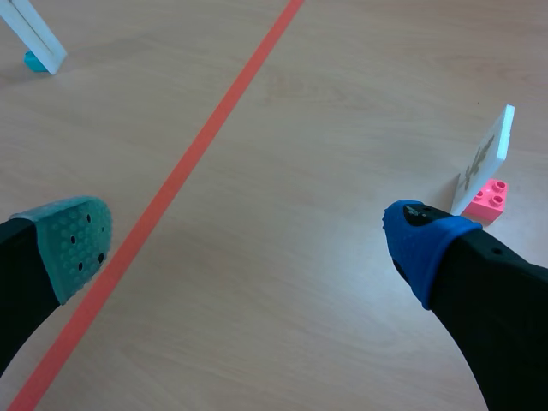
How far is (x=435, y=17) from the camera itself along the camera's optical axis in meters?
0.464

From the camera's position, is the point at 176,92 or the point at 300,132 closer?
the point at 300,132

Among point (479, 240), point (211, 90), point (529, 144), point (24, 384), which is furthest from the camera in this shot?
point (211, 90)

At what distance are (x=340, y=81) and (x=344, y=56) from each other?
1.87 inches

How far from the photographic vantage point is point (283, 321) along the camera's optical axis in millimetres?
282

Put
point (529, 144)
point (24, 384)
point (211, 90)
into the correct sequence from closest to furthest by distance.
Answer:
point (24, 384) < point (529, 144) < point (211, 90)

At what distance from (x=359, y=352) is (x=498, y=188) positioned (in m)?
0.191

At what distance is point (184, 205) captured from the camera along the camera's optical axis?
34.3cm

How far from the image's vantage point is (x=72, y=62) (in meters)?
0.470

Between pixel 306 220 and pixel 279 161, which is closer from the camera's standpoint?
pixel 306 220

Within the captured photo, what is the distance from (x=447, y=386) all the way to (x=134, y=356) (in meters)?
0.250

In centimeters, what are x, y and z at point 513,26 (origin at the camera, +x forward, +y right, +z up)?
(44.2, 31.3, 23.7)

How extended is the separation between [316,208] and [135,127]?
0.788 feet

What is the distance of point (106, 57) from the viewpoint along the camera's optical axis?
469mm

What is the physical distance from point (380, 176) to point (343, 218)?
0.206ft

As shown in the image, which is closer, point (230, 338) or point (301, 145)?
point (230, 338)

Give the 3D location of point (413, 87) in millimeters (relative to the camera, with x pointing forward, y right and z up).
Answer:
(402, 161, 140)

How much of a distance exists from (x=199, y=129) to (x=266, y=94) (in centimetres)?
9.4

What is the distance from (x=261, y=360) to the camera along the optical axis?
0.267 meters

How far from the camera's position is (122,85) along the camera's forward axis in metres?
0.438

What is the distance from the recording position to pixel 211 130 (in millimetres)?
390

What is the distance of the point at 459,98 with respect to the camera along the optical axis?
0.389 m

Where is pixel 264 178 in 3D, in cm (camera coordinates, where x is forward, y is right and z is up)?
(35.3, -1.6, 2.7)
